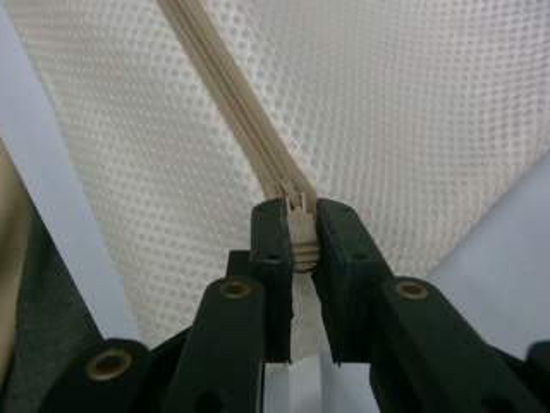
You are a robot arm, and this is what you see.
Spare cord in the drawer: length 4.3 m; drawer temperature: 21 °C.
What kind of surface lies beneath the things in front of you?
A plain, pale, smooth surface
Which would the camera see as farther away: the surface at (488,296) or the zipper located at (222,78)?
the surface at (488,296)
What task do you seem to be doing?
Pulling a zipper
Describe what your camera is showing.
Two black gripper fingers are at the tan pull tab of a zipper on white mesh fabric, which lies over a pale surface.
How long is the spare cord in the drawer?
The spare cord in the drawer is 4.3 m long.
